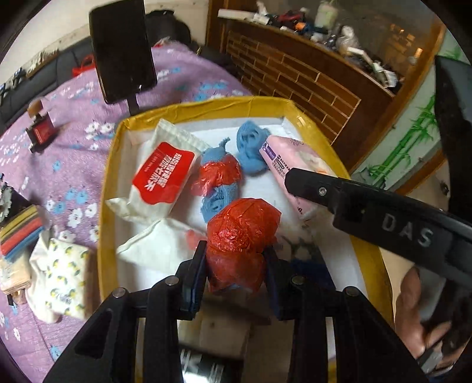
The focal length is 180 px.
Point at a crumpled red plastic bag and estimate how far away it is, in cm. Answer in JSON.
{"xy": [240, 233], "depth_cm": 10.3}
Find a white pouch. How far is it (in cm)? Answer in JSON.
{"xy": [159, 244], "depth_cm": 12.3}
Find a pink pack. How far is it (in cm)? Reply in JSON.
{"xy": [295, 159], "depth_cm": 13.6}
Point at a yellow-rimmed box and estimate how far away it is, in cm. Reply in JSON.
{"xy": [109, 165], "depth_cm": 14.5}
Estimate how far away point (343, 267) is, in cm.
15.2
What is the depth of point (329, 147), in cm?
17.9
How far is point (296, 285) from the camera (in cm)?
7.2
